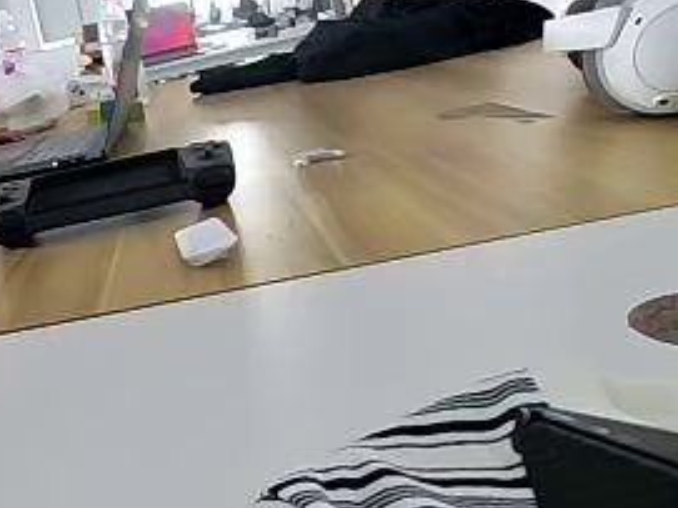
<question>Please give distance of the surface at [53, 329] from the surface at [323, 218]. Report lengths in cm. A rough figure will do.</question>
<answer>19 cm</answer>
<question>Please give distance of the surface at [651, 211] from the surface at [243, 203]. Report lengths in cm. A rough figure will do.</question>
<answer>26 cm</answer>
<question>Please give distance of the surface at [414, 141] from the surface at [624, 311]. Report lengths in cm. A rough figure will do.</question>
<answer>38 cm</answer>
